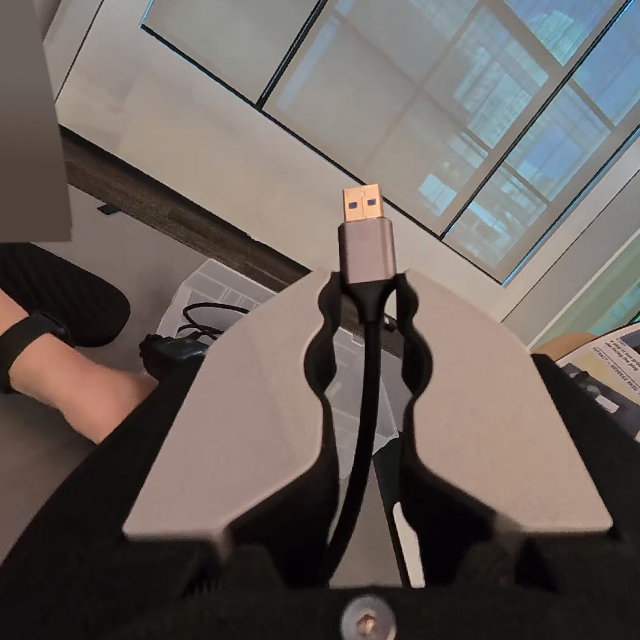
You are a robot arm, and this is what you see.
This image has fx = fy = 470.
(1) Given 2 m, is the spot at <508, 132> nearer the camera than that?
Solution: No
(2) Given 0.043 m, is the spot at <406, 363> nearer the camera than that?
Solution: No
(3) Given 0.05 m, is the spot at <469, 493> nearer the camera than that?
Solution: No
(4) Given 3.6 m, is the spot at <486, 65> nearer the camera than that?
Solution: Yes
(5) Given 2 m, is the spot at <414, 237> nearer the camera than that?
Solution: No
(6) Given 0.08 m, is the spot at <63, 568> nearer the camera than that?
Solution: Yes
